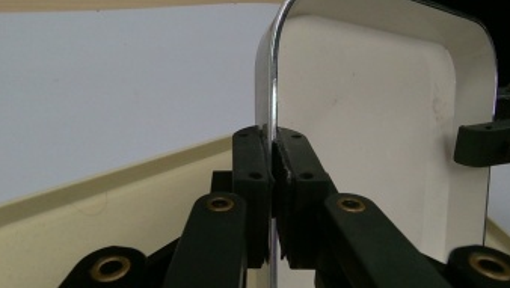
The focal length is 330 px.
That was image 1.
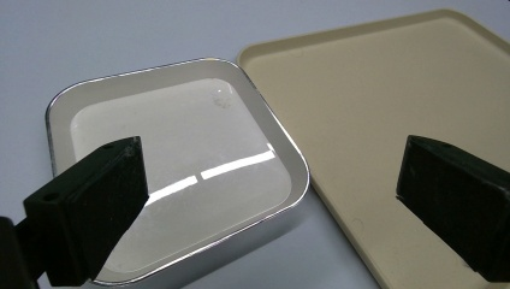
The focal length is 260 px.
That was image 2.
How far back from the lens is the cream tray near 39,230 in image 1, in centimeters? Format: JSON {"result_cm": 17.7}
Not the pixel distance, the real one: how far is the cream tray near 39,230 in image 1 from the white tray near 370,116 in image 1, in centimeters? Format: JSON {"result_cm": 18.8}
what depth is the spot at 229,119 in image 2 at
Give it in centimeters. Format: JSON {"result_cm": 21.8}
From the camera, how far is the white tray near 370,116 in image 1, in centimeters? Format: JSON {"result_cm": 16.4}
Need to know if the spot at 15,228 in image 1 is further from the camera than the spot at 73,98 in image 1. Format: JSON {"result": false}
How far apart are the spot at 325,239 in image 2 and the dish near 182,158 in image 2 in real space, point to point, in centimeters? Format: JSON {"result_cm": 11.5}
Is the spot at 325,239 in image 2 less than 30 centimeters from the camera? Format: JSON {"result": true}
